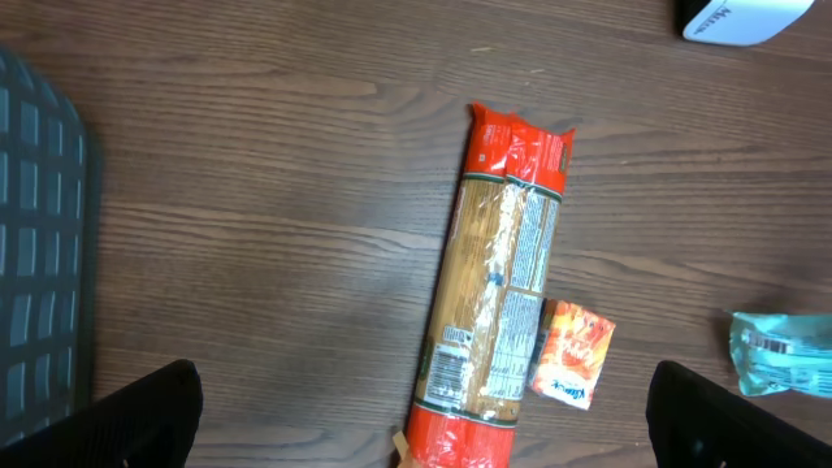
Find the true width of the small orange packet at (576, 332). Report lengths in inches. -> approximately 2.2 inches
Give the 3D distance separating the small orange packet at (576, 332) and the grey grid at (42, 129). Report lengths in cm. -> approximately 38.1 centimeters
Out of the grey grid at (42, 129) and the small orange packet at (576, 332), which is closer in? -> the grey grid
